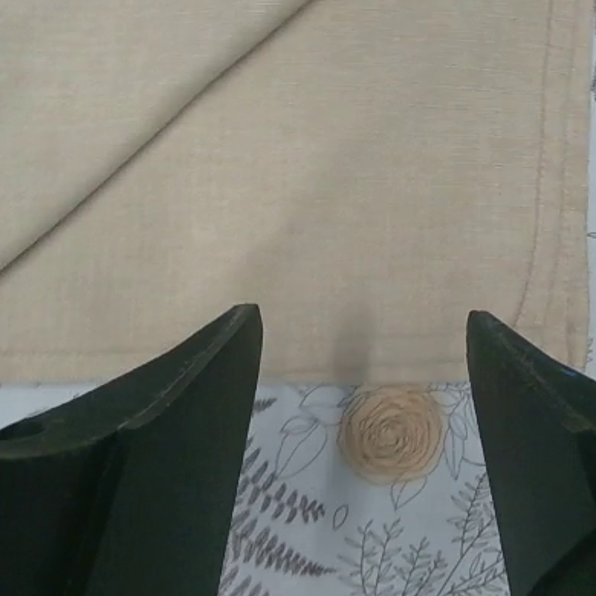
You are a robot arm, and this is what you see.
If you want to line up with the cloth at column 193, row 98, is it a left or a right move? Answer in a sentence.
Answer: Aligning the TCP with the cloth at column 193, row 98 requires a shift to the left.
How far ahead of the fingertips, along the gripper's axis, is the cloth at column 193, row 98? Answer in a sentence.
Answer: Along where the gripper points, the separation between its tips and the cloth at column 193, row 98 is 9.0 cm.
